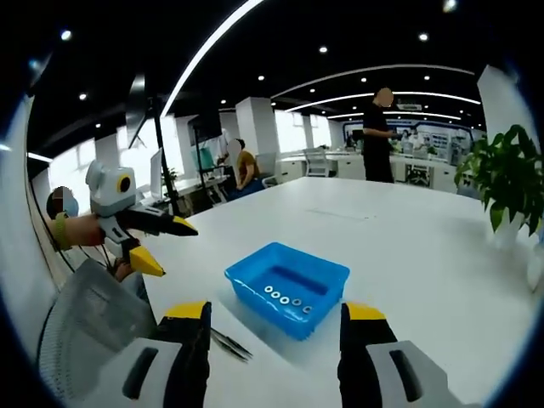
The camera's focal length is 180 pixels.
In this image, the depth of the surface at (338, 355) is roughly 16.1 centimetres.
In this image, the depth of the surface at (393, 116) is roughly 419.9 centimetres.
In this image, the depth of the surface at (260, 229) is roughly 54.5 centimetres.
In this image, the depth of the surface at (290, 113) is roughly 509.0 centimetres.
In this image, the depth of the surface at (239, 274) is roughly 29.7 centimetres.
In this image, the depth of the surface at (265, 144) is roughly 386.5 centimetres.
